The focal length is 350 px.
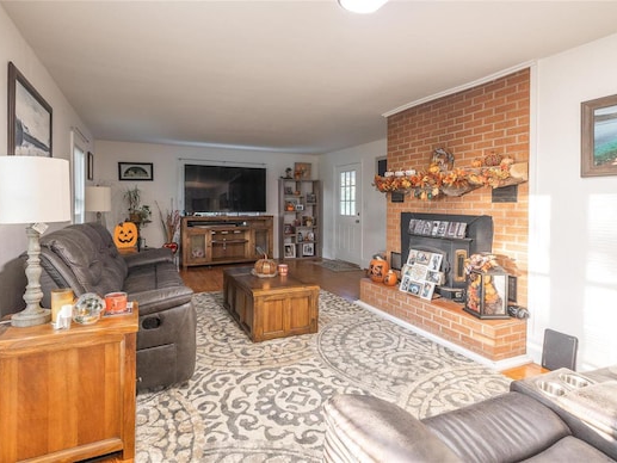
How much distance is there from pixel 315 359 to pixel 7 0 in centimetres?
282

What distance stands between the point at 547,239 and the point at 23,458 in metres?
3.25

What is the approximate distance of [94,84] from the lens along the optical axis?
3.01 metres

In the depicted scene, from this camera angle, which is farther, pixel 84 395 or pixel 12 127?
pixel 12 127

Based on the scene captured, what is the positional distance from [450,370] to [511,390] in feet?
3.86

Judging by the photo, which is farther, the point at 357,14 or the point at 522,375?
the point at 522,375

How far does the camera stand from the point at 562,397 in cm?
115

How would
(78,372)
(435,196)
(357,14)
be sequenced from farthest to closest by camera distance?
1. (435,196)
2. (357,14)
3. (78,372)

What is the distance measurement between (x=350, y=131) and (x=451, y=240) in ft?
8.23

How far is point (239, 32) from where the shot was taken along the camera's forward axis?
213 cm

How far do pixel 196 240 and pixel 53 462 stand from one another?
16.4 ft

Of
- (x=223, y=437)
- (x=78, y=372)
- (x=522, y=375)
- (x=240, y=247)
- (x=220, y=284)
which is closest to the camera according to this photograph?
(x=78, y=372)

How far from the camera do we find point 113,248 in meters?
3.32

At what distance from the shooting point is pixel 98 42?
2.24 metres

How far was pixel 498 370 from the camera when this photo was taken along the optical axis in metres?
2.49

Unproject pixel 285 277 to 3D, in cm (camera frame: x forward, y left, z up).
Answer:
(325, 22, -43)

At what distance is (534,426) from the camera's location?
1103 mm

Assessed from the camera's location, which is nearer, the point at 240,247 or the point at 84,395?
the point at 84,395

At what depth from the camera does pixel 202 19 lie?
1976mm

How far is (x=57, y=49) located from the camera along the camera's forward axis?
2.34 meters

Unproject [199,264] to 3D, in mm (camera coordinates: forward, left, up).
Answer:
(6084, 1945, -585)

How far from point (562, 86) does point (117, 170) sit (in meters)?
6.08

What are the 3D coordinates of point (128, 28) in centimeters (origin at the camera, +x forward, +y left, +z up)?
(206, 110, 124)
